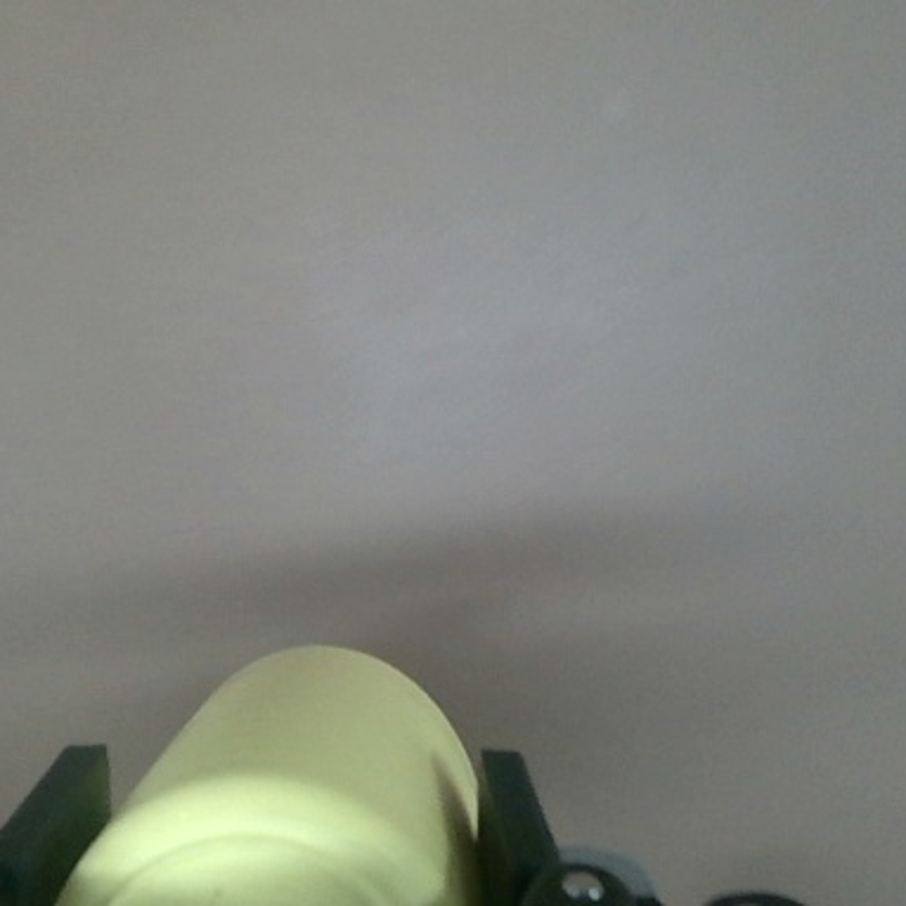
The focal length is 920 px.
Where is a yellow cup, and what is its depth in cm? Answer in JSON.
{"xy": [287, 869], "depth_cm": 11.6}
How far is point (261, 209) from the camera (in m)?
0.405
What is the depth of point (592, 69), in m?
0.387
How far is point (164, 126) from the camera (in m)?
0.409
